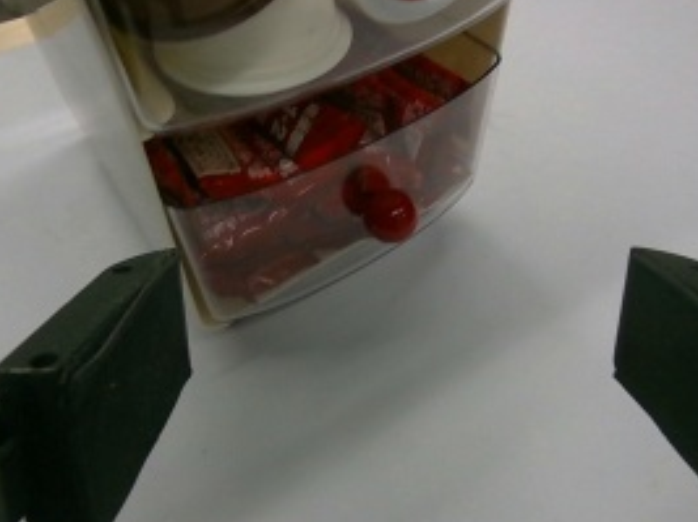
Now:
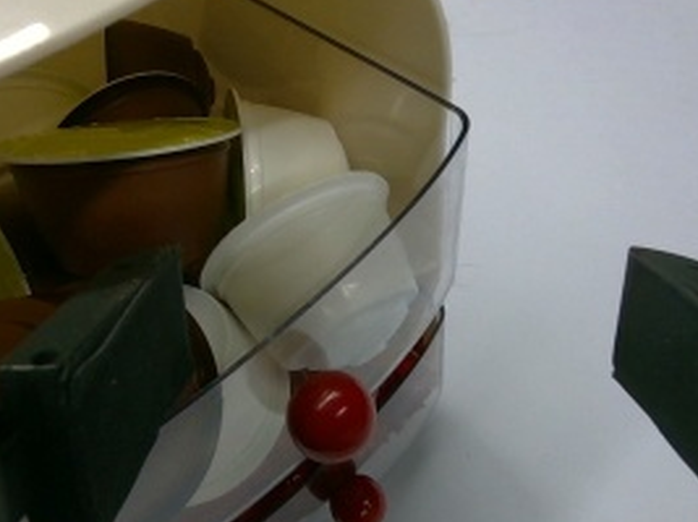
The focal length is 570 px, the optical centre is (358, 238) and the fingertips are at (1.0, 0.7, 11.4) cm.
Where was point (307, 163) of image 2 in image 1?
out of view
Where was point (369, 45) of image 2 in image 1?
out of view
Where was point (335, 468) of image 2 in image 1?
[377, 175]
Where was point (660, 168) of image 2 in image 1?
[690, 79]
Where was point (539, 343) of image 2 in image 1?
[566, 184]
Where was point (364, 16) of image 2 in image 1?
out of view
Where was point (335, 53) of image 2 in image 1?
out of view
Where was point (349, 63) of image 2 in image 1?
out of view
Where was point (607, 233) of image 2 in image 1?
[633, 120]
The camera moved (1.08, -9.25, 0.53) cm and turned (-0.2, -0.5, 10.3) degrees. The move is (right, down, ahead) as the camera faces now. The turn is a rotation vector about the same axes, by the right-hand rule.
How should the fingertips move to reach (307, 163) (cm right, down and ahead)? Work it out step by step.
In image 1: out of view, so can't triangulate
Estimated depth ≈ 14.9 cm
Right of the camera = (x − centre x) × depth / focal length = (307 − 358) × 14.9 / 570 = -1.3 cm
Down from the camera = (y − centre y) × depth / focal length = (163 − 238) × 14.9 / 570 = -2.0 cm
Offset = (right, down, depth) − fingertips = (-1.3, -2.0, 14.9) − (1.0, 0.7, 11.4) = (-2.3, -2.7, 3.5) cm
Between the fingers? no
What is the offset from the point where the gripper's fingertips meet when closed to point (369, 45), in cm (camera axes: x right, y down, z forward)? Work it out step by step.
In image 1: out of view, so can't triangulate
Estimated depth ≈ 13.1 cm
Right of the camera = (x − centre x) × depth / focal length = (369 − 358) × 13.1 / 570 = 0.3 cm
Down from the camera = (y − centre y) × depth / focal length = (45 − 238) × 13.1 / 570 = -4.4 cm
Offset = (right, down, depth) − fingertips = (0.3, -4.4, 13.1) − (1.0, 0.7, 11.4) = (-0.7, -5.1, 1.7) cm
Between the fingers? no
